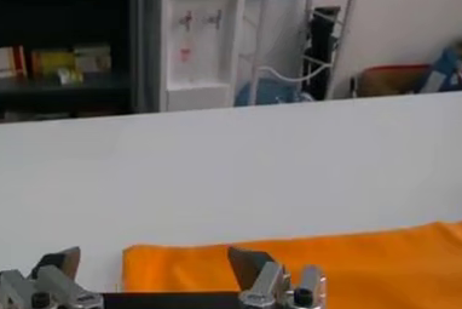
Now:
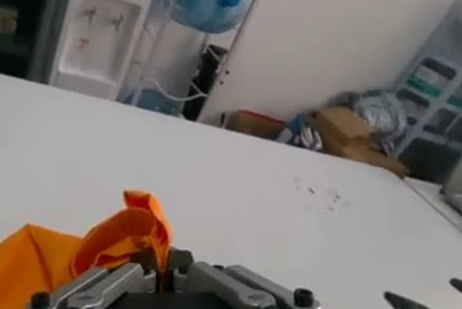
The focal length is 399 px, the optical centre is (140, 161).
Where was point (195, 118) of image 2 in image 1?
[323, 94]
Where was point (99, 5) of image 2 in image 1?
[193, 8]
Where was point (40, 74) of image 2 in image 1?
[146, 102]
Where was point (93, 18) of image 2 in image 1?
[190, 24]
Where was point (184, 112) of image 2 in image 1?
[309, 91]
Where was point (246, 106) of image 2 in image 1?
[373, 61]
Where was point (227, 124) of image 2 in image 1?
[358, 89]
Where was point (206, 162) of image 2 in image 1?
out of view
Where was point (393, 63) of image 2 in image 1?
out of view
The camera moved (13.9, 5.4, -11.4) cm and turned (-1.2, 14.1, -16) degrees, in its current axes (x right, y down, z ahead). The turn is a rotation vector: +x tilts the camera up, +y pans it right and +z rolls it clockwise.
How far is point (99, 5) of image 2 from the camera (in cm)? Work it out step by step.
In image 1: (193, 8)
Lens distortion: small
With the camera's turn undone = (193, 8) rotated by (1.2, -14.1, 16) degrees = (137, 8)
Shift in x = 137 - 99 = 38 px
Pixels from centre = 137 - 140 = -3 px
Depth = (focal length * move right - pixels from centre * move ahead) / shift = (399 * 13.9 - (-3) * (-11.4)) / 38 = (5546.1 - 34.2) / 38 = 5511.9 / 38 = 145.0 cm
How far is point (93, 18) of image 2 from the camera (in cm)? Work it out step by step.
In image 1: (190, 24)
Lens distortion: small
With the camera's turn undone = (190, 24) rotated by (1.2, -14.1, 16) degrees = (130, 22)
Shift in x = 130 - 93 = 37 px
Pixels from centre = 130 - 140 = -10 px
Depth = (focal length * move right - pixels from centre * move ahead) / shift = (399 * 13.9 - (-10) * (-11.4)) / 37 = (5546.1 - 114) / 37 = 5432.1 / 37 = 146.8 cm
